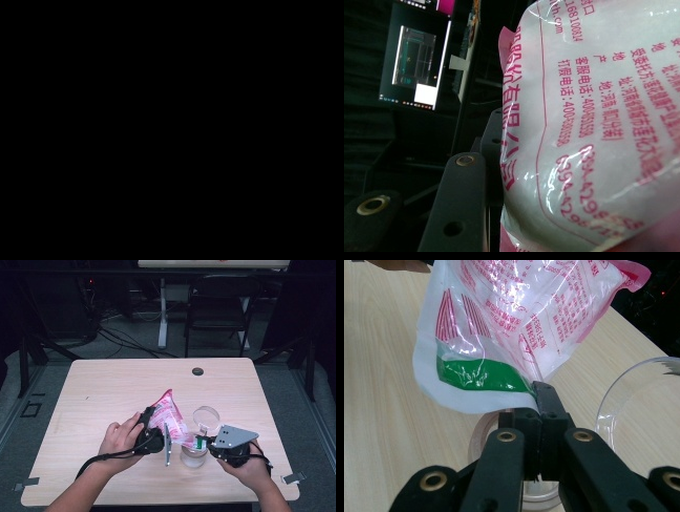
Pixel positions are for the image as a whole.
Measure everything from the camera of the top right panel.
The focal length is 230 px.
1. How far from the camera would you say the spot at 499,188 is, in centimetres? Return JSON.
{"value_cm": 8.2}
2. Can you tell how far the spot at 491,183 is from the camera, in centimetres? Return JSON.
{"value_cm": 8.2}
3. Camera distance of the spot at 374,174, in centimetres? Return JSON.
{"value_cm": 165.0}
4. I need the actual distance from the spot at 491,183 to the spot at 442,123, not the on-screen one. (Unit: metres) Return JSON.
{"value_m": 1.907}
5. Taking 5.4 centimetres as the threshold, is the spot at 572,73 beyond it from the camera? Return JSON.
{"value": true}
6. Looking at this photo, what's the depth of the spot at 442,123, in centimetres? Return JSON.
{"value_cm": 190.9}
